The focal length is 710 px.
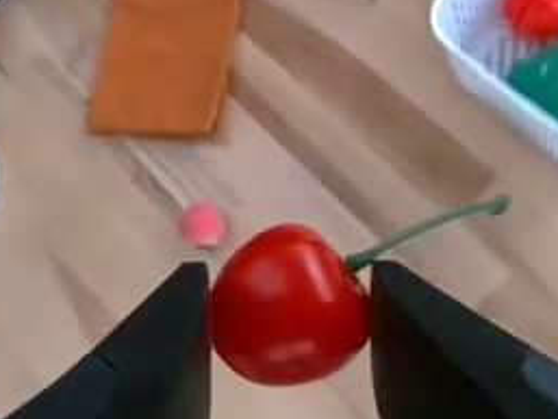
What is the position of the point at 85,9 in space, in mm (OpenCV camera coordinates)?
(-174, -180, 617)

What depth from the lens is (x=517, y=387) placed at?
0.069 metres

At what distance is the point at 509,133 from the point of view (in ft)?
1.608

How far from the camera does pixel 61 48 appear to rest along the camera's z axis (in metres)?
0.614

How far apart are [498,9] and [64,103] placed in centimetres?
35.8

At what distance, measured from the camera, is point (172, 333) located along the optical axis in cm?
8.0

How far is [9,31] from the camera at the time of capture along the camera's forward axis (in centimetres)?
63.7

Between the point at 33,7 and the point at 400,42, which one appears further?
the point at 33,7

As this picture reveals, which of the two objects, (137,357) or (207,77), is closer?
(137,357)

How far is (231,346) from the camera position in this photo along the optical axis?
0.102 meters

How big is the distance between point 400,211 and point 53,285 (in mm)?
278

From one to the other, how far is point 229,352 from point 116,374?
35mm

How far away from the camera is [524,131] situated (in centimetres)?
48.5

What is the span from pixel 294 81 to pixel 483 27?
142 millimetres

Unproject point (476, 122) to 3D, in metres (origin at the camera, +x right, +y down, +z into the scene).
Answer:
(0.136, -0.061, 0.498)

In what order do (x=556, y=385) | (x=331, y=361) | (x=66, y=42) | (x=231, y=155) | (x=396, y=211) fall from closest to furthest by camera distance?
(x=556, y=385), (x=331, y=361), (x=396, y=211), (x=231, y=155), (x=66, y=42)

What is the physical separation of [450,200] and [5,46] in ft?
1.389

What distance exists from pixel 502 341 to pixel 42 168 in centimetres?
55.9

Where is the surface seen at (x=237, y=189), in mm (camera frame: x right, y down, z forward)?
(-32, -15, 534)

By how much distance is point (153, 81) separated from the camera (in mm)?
568

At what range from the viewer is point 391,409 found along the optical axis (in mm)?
94

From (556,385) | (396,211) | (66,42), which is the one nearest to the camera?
(556,385)

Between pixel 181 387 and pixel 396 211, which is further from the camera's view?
pixel 396 211
